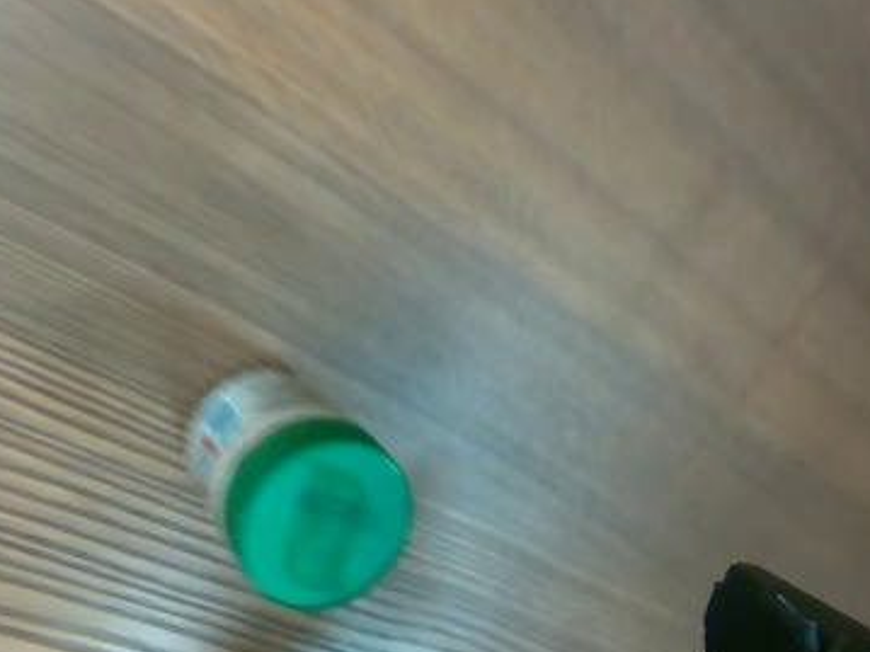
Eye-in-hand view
### Tell me how far the end effector's fingertips are from the green lid at x=316, y=510.
17.4 centimeters

